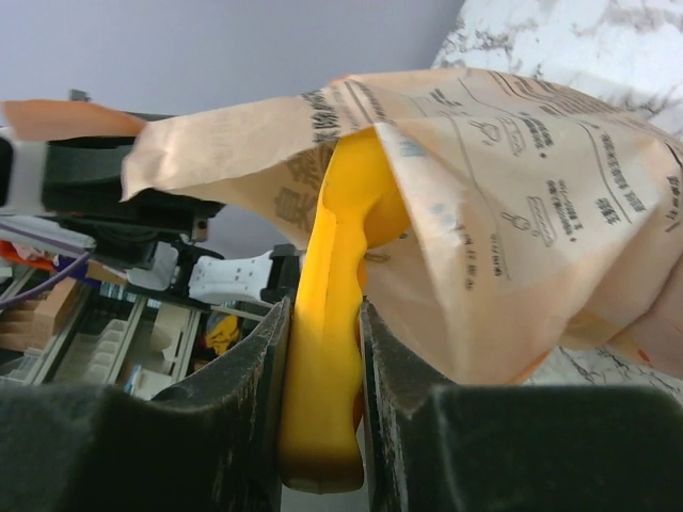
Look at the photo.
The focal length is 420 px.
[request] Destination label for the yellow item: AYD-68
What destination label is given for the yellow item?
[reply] AYD-68
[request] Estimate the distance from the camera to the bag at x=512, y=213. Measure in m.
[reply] 0.180 metres
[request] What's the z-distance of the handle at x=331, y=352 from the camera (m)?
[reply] 0.120 metres
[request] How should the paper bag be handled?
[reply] Gently, so the thin paper doesn't tear.
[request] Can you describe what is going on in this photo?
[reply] A black gripper is holding a yellow object that sits partly inside a crumpled, printed paper bag on a white marbled surface. To the left there is another robot arm in black and white, with shelves or bins of assorted items in the background.
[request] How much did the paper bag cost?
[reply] The photo can't show its price.
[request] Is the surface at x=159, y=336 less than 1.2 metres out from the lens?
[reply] No
